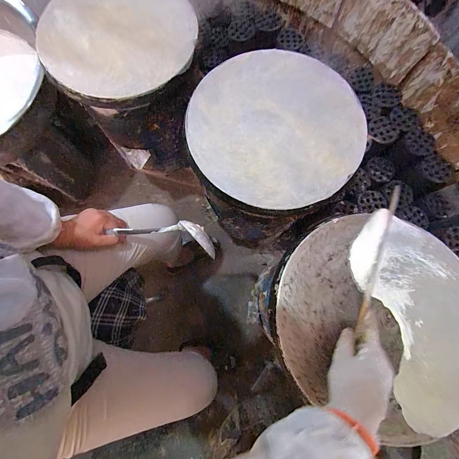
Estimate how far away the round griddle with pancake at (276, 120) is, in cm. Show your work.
Edge pixels: (185, 128), (367, 128)
Actual span ≈ 38.4 cm
Apparent span = 367 − 185 = 182 px
Focal length ≈ 240 px
Distance from the camera = focal length × actual span / apparent span = 240 × 38.4 / 182 = 50.6 cm
